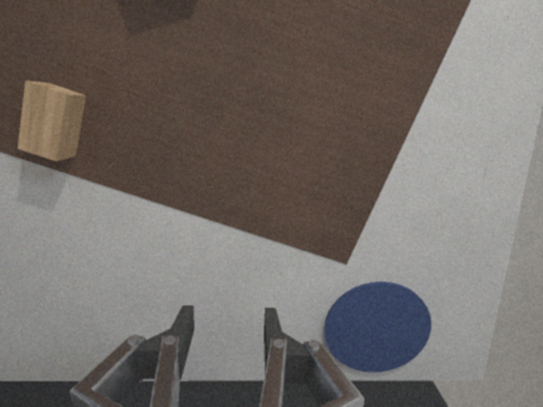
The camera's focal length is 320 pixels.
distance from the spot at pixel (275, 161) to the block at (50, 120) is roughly one hundred seventy-eight millimetres
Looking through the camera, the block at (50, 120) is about two hundred thirty-seven millimetres away.
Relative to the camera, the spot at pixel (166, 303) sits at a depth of three hundred seventeen millimetres.
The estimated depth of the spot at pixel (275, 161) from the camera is two hundred seventy-seven millimetres.
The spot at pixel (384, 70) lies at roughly two hundred fifty-eight millimetres from the camera.
